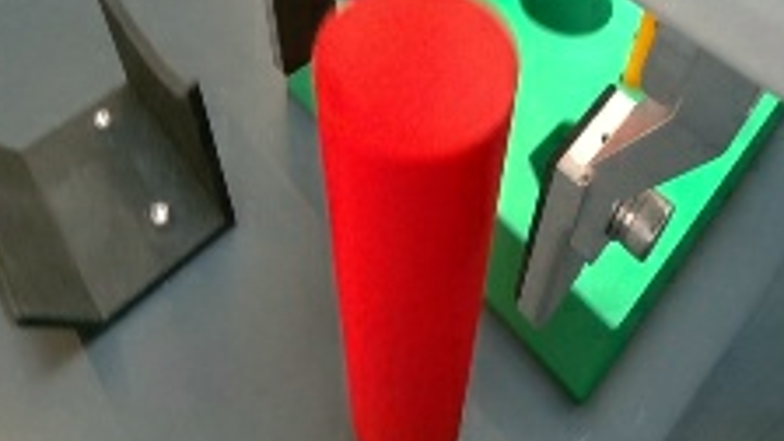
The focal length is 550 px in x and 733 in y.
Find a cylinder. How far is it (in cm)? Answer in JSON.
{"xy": [414, 78], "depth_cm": 12.7}
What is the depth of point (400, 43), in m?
0.132
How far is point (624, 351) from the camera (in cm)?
26.2
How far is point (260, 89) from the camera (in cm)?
35.3
